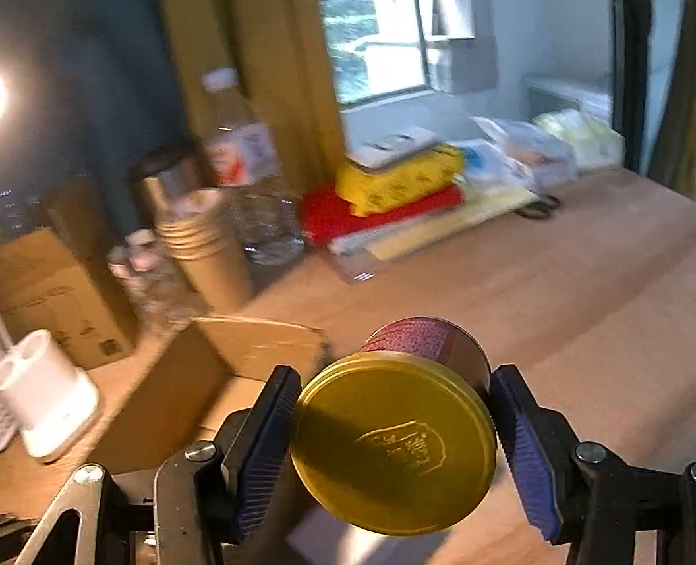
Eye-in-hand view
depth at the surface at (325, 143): 486 mm
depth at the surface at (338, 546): 184 mm
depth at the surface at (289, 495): 218 mm
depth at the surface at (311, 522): 199 mm
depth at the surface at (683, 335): 245 mm
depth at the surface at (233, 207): 424 mm
